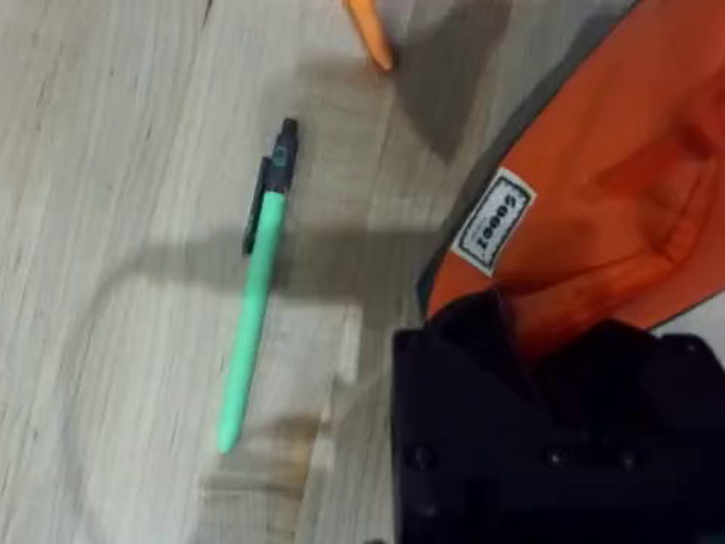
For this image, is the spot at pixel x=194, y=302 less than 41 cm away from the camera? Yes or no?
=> Yes
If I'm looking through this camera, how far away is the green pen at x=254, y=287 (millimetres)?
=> 239
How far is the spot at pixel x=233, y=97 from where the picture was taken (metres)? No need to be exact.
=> 0.25
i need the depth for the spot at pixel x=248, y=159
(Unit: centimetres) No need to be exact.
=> 25
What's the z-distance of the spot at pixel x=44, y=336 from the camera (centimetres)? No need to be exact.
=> 24
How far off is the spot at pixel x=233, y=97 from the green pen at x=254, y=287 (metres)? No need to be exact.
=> 0.09
